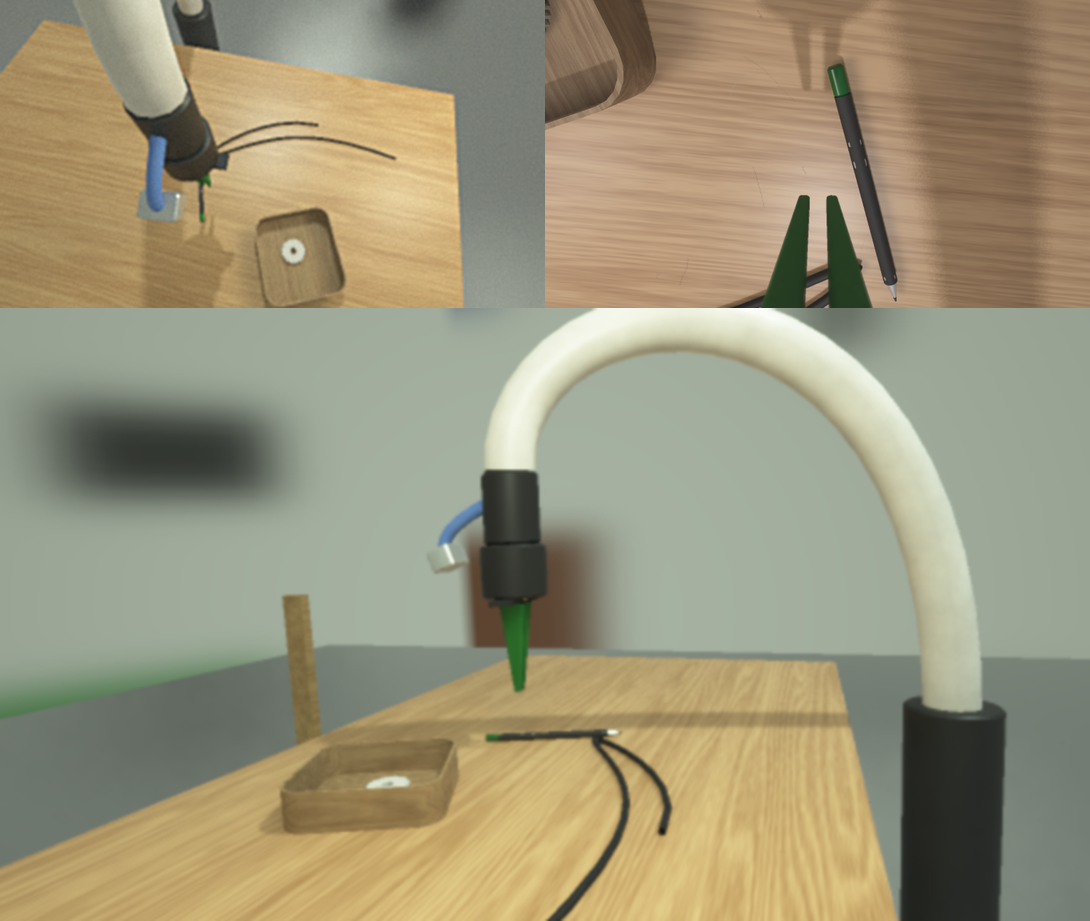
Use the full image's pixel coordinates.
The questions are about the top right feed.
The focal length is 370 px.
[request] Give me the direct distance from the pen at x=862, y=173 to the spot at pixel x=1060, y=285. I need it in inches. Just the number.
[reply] 5.8
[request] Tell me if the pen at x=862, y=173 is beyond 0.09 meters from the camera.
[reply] Yep
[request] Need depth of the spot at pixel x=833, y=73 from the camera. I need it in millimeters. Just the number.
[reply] 176
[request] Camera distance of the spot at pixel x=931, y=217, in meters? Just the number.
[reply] 0.212
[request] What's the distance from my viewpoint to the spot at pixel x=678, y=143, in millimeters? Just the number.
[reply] 198
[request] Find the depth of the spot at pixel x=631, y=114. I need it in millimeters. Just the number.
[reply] 193
